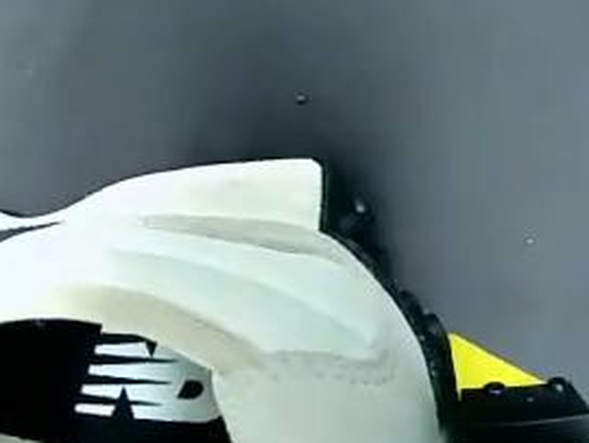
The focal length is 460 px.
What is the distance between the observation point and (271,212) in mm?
124

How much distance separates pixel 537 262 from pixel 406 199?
0.189 feet

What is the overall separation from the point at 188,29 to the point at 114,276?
0.090 metres

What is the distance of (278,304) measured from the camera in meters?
0.079

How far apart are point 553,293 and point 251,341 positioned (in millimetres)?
136

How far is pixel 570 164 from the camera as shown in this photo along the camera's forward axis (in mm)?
144

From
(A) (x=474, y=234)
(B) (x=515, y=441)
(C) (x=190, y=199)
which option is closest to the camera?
(B) (x=515, y=441)

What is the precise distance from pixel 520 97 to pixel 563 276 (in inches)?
2.86

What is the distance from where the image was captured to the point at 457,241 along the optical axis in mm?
151

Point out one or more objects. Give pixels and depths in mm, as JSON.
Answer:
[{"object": "heel collar", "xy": [319, 378], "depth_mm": 72}]

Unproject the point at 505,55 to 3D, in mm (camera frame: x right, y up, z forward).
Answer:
(70, 56, 136)

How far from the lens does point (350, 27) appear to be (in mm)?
136

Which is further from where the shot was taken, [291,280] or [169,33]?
[169,33]

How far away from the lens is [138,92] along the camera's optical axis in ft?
0.465

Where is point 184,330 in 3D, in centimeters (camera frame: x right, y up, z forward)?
(-1.9, -1.8, 7.4)

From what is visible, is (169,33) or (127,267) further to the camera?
(169,33)

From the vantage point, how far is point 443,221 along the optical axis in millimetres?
150

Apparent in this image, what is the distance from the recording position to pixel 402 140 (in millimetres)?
144
